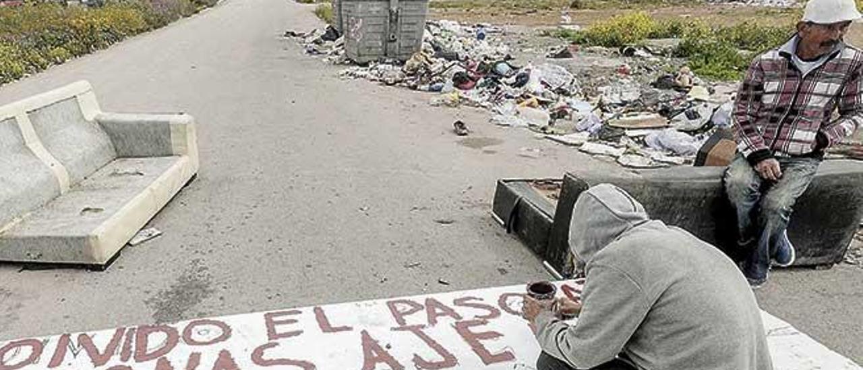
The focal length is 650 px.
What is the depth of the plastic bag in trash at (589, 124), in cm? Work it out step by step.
Opposite edges: (577, 123), (602, 123)
Actual size ≈ 34.1 cm
Size in pixels = 602 - 577 = 25 px
Depth = focal length · actual size / size in pixels = 650 · 34.1 / 25 = 886.6 cm
